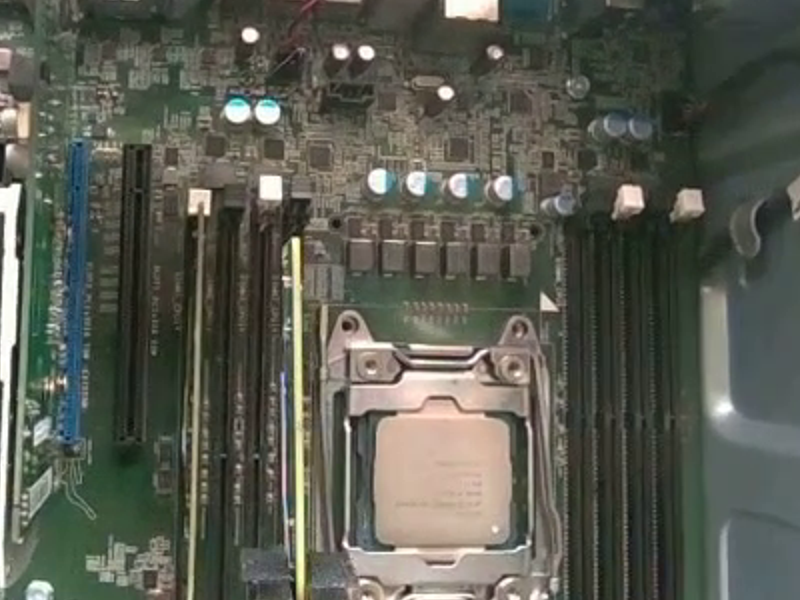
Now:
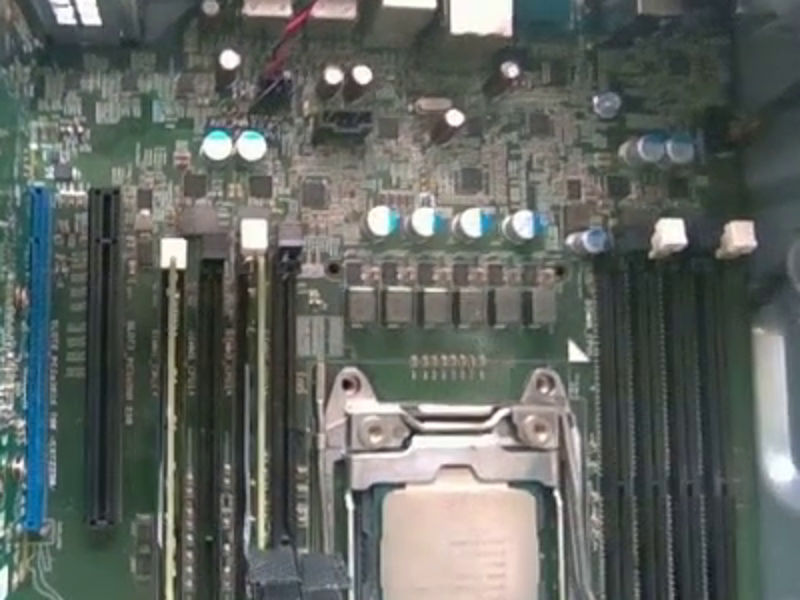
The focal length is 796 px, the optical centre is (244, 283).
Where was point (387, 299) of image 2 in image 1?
[383, 250]
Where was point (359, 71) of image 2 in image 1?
[363, 49]
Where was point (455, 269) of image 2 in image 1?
[442, 226]
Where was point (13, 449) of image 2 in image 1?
[57, 366]
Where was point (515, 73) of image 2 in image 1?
[498, 55]
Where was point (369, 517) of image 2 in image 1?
[363, 440]
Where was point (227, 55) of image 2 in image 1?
[248, 31]
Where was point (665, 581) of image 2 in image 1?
[620, 503]
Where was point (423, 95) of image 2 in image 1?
[418, 73]
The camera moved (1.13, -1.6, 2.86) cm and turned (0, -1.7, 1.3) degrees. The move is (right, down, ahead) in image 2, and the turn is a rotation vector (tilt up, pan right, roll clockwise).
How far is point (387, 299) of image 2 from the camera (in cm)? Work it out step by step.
Same point in image 1: (383, 250)
Lens distortion: small
Without the rotation = (383, 250) rotated by (0, 1.7, -1.3) degrees = (407, 246)
Parallax in y = 246 - 299 = -53 px
Pixels from centre = 246 - 283 = -37 px
Depth = (focal length * move down - pixels from centre * move ahead) / parallax = (796 * (-1.6) - (-37) * 2.86) / (-53) = (-1273.6 - (-105.82)) / (-53) = -1167.78 / (-53) = 22.0 cm
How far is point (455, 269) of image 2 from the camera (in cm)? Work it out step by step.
Same point in image 1: (442, 226)
Lens distortion: small
Without the rotation = (442, 226) rotated by (0, 1.7, -1.3) degrees = (466, 221)
Parallax in y = 221 - 269 = -48 px
Pixels from centre = 221 - 283 = -62 px
Depth = (focal length * move down - pixels from centre * move ahead) / parallax = (796 * (-1.6) - (-62) * 2.86) / (-48) = (-1273.6 - (-177.32)) / (-48) = -1096.28 / (-48) = 22.8 cm
